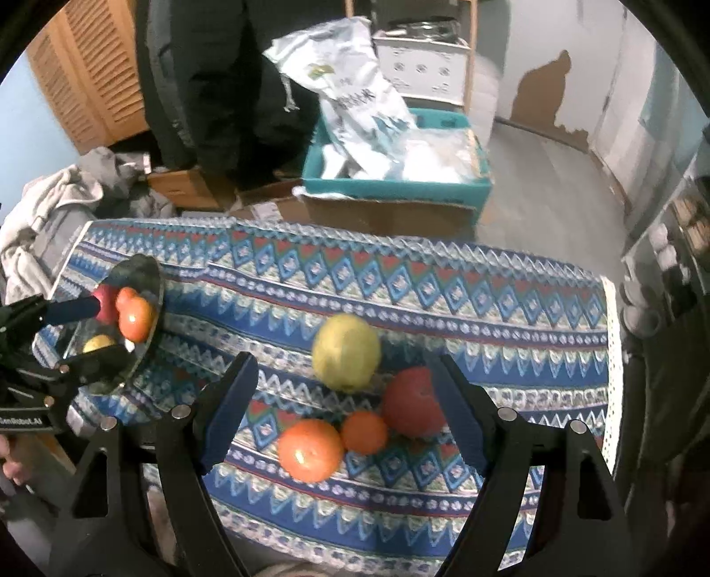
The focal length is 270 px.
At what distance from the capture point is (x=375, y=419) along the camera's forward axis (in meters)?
0.238

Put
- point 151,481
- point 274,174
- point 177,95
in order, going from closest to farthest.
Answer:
point 151,481
point 177,95
point 274,174

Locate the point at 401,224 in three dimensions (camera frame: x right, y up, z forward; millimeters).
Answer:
(95, 129, 537)

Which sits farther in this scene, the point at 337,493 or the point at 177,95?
the point at 177,95

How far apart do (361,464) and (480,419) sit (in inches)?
8.94

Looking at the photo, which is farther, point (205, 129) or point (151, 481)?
point (205, 129)

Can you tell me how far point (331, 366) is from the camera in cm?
24.8

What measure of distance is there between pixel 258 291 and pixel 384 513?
0.992 ft

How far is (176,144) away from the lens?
0.533 meters

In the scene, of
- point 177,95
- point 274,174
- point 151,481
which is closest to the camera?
point 151,481

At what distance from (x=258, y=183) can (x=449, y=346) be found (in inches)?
31.65

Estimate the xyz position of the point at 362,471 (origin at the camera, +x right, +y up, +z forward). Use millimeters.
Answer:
(10, -191, 239)

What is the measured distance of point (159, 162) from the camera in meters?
0.818

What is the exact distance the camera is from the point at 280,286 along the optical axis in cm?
34.2

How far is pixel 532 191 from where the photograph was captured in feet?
2.985

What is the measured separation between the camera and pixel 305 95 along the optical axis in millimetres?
460

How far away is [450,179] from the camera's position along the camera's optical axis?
0.452 metres

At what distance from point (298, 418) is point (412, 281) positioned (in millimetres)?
206

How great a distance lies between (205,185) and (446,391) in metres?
0.970

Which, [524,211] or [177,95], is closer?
[177,95]

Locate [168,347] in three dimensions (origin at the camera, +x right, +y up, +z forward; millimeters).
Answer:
(-243, -78, 293)

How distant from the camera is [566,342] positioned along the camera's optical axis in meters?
0.273

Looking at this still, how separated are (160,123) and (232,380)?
2.477ft
